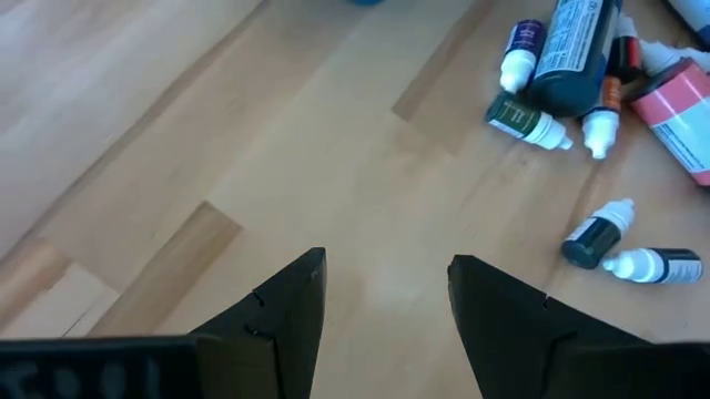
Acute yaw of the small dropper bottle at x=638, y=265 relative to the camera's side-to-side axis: 0°
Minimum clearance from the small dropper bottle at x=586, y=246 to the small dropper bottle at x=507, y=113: 4 cm
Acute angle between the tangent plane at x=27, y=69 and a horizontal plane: 0°
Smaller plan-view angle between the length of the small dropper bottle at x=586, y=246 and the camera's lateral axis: 45°
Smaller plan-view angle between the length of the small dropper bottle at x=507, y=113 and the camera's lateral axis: 31°
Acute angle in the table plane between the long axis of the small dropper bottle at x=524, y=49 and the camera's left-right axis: 67°
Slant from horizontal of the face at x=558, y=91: 77°
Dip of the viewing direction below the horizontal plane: 73°
